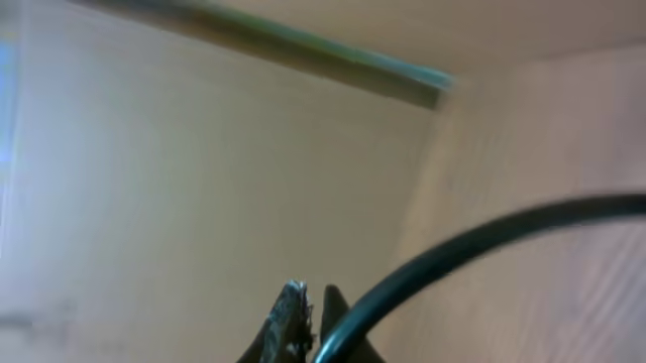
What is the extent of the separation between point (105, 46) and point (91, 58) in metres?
0.031

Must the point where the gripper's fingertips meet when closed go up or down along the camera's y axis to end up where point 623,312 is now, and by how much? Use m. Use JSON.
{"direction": "down", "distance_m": 0.082}

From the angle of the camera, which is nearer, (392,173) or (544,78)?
(544,78)

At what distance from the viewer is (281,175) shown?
62.1cm

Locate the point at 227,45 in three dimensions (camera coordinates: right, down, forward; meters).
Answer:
(-0.157, -0.228, 0.555)

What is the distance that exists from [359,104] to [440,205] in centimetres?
23.7

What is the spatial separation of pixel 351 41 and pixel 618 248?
446 millimetres

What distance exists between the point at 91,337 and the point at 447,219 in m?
0.713

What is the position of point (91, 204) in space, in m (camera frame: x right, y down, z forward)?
(-0.409, 0.044, 0.580)

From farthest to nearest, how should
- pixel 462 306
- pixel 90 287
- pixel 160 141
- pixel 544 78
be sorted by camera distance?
pixel 90 287 > pixel 160 141 > pixel 462 306 > pixel 544 78

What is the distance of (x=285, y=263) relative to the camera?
662 millimetres

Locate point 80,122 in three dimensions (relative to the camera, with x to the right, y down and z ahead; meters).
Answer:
(-0.403, -0.096, 0.545)

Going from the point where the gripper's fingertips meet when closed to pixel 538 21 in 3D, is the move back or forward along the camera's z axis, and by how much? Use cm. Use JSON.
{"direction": "forward", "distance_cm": 22.5}

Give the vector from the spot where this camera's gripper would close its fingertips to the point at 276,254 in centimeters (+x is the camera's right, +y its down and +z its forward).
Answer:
(-8.8, 11.5, 56.0)

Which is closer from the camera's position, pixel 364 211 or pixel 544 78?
pixel 544 78

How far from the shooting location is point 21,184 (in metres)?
0.554

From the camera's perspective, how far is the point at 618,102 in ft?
1.090

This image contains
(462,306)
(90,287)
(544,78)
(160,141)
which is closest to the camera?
(544,78)

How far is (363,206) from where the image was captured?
0.662 metres

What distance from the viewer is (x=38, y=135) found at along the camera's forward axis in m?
0.541

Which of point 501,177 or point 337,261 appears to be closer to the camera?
point 501,177

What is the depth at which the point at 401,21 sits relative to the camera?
16.28 inches

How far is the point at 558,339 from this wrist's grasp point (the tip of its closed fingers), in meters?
0.365

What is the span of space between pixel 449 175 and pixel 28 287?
0.796 m

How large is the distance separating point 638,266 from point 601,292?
0.040 m

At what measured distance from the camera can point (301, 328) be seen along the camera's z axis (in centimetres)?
6.7

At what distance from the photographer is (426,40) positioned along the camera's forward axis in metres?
0.451
